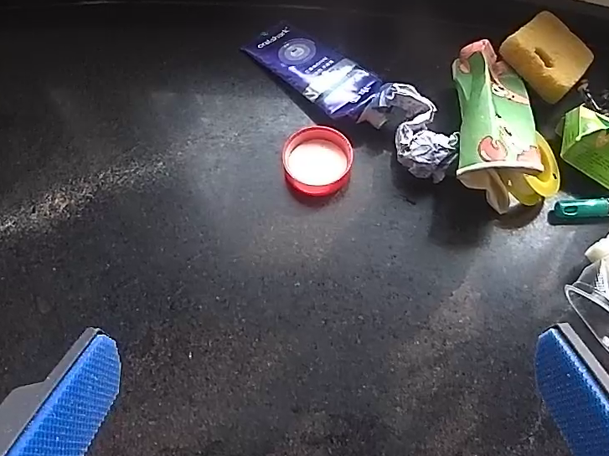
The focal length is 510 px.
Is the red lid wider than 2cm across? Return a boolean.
true
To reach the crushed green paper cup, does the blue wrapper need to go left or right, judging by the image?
right
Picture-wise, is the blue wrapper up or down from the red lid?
up
